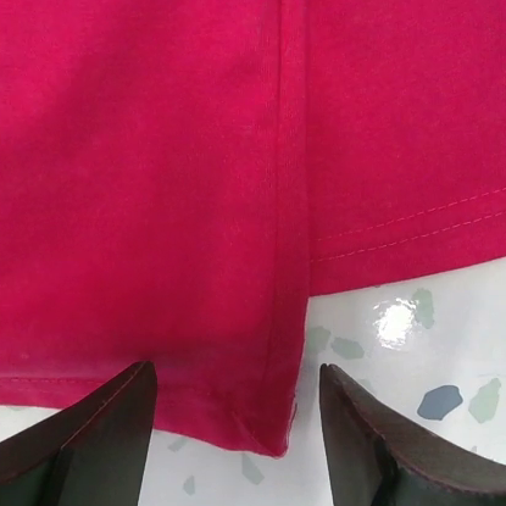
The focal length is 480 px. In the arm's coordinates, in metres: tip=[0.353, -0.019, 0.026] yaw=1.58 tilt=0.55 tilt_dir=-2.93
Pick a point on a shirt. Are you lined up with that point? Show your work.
Shirt: at (267, 429)
Where the gripper would land: (240, 362)
Gap right in the picture ≈ 0.010 m
Gap up in the picture ≈ -0.024 m
Picture right, in the arm's axes = (cos(yaw), sin(yaw)) = (cos(1.58), sin(1.58)) = (-0.009, 1.000)
Picture up, in the arm's axes = (-sin(yaw), cos(yaw)) = (-1.000, -0.009)
Move = gap right × picture right + gap up × picture up = 0.010 × (-0.009, 1.000) + (-0.024) × (-1.000, -0.009) = (0.024, 0.010) m
Target = tip + move = (0.353, -0.019) + (0.024, 0.010) = (0.377, -0.009) m
Distance to move = √(0.024² + 0.010²) = 0.026 m
Lined up (within 0.02 m)? 0.026 ≥ 0.02, so no
